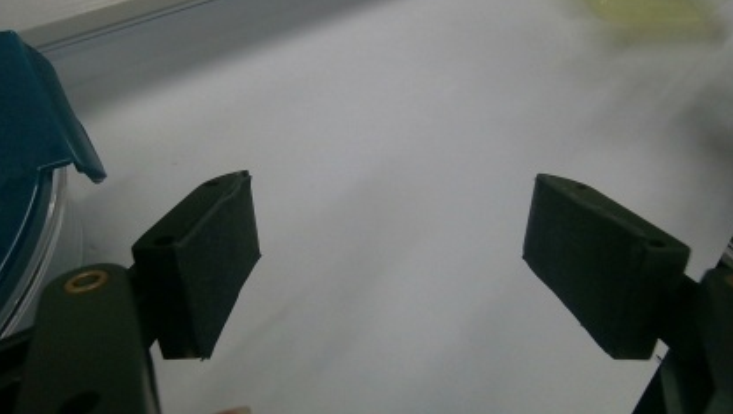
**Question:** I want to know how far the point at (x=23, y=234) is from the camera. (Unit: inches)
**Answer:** 3.5 inches.

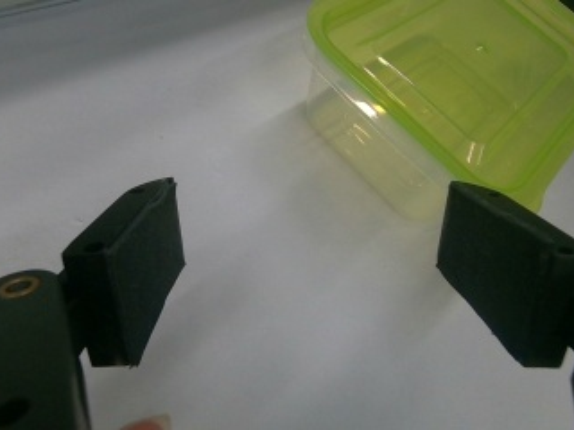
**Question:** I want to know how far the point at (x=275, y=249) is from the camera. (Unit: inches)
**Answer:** 6.0 inches.

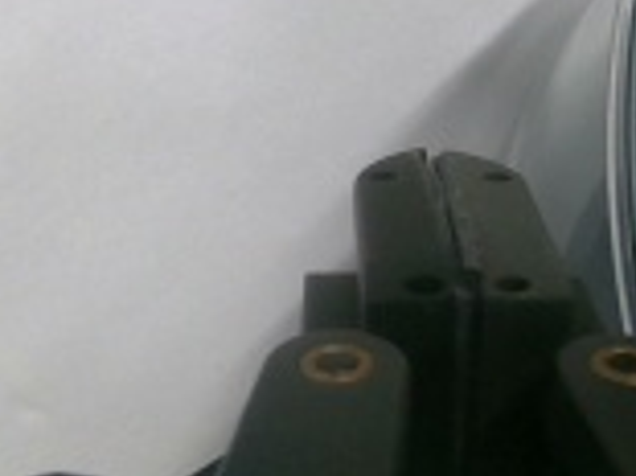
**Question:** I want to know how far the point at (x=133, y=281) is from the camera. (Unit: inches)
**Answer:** 4.5 inches.

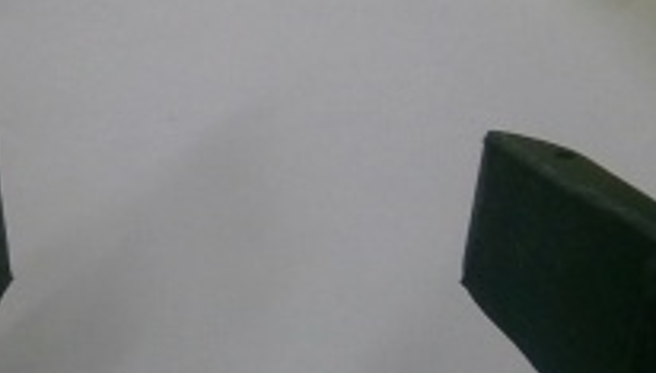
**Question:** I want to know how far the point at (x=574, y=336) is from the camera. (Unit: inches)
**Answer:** 3.8 inches.

